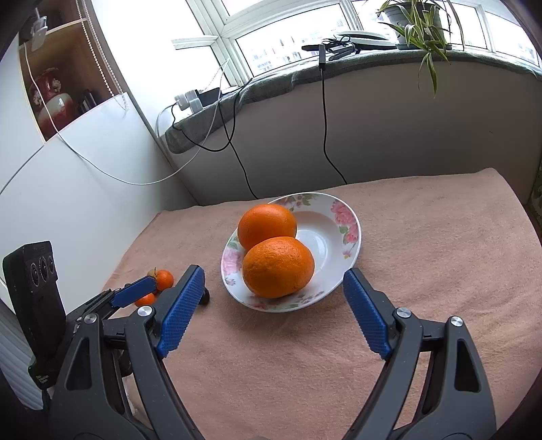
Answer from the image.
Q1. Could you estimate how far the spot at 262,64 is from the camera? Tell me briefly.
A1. Roughly 100.8 cm.

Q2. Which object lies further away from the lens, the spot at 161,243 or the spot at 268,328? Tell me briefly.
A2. the spot at 161,243

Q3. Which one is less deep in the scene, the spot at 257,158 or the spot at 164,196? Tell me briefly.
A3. The closer one is the spot at 257,158.

